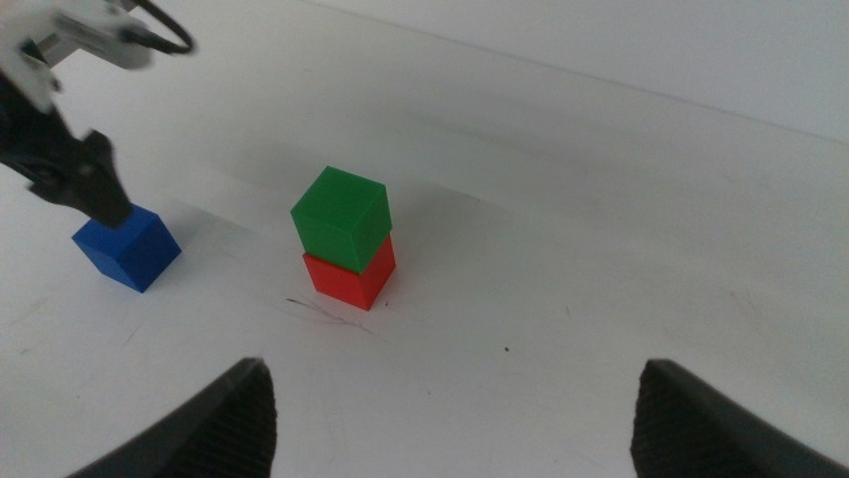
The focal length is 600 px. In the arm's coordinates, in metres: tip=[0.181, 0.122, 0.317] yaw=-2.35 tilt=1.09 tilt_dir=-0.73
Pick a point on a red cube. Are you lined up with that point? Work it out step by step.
Red cube: pixel (352, 278)
Where the gripper would land if lowered vertically: below the picture
Error right in the picture ≈ -0.083 m
Error up in the picture ≈ 0.223 m
Picture right, in the arm's axes = (cos(yaw), sin(yaw)) = (cos(-2.35), sin(-2.35)) = (-0.703, -0.711)
Picture up, in the arm's axes = (-sin(yaw), cos(yaw)) = (0.711, -0.703)
Move = error right × picture right + error up × picture up = -0.083 × (-0.703, -0.711) + 0.223 × (0.711, -0.703) = (0.217, -0.098) m
New position = tip + move = (0.181, 0.122) + (0.217, -0.098) = (0.398, 0.024) m
Length of the move = √(0.217² + (-0.098)²) = 0.238 m
Lined up (within 0.02 m)? 0.238 ≥ 0.02, so no
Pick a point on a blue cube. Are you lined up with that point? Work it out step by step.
Blue cube: pixel (128, 248)
Where the gripper would land if lowered vertically: below the picture
Error right in the picture ≈ -0.263 m
Error up in the picture ≈ 0.253 m
Picture right, in the arm's axes = (cos(yaw), sin(yaw)) = (cos(-2.35), sin(-2.35)) = (-0.703, -0.711)
Picture up, in the arm's axes = (-sin(yaw), cos(yaw)) = (0.711, -0.703)
Move = error right × picture right + error up × picture up = -0.263 × (-0.703, -0.711) + 0.253 × (0.711, -0.703) = (0.365, 0.009) m
New position = tip + move = (0.181, 0.122) + (0.365, 0.009) = (0.546, 0.131) m
Length of the move = √(0.365² + 0.009²) = 0.365 m
Lined up (within 0.02 m)? 0.365 ≥ 0.02, so no
